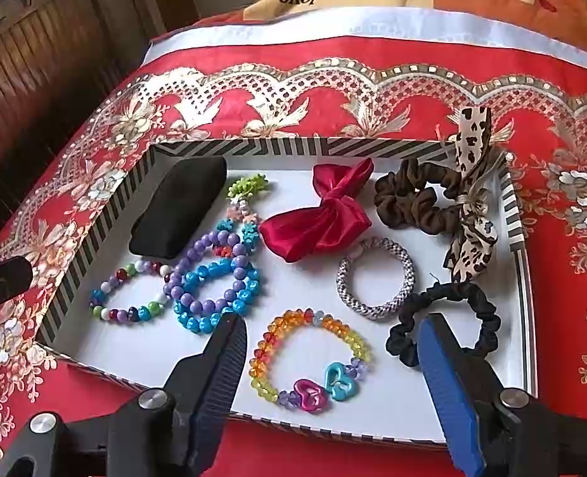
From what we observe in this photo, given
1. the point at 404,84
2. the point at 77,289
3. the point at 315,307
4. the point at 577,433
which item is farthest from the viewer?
the point at 404,84

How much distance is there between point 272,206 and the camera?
32.8 centimetres

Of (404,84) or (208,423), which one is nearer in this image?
(208,423)

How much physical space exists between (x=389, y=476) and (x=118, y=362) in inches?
7.93

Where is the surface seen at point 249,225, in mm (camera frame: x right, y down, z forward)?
(-36, -11, 314)

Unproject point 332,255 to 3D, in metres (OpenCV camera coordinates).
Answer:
(0.028, 0.013, 0.285)

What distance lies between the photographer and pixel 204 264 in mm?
303

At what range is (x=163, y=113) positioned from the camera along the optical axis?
465 millimetres

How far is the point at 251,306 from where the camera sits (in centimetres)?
27.1

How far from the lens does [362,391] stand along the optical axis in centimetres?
21.7

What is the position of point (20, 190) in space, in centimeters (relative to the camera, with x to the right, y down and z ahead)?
(-46.5, -7.6, 54.2)

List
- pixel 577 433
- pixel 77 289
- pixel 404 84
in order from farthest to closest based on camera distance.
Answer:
1. pixel 404 84
2. pixel 77 289
3. pixel 577 433

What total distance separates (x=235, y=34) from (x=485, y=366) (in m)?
0.510

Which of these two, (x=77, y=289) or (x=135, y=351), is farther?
(x=77, y=289)

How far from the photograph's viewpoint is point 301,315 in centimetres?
25.4

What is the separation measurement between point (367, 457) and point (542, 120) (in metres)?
0.344

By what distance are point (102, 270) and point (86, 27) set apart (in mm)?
556

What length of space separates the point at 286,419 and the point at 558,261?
0.220 m

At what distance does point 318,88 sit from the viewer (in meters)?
0.397

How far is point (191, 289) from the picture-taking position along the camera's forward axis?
0.939 feet

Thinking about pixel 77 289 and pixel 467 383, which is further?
pixel 77 289

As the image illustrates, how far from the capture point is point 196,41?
1.608ft

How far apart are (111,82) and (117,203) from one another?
1.645 feet
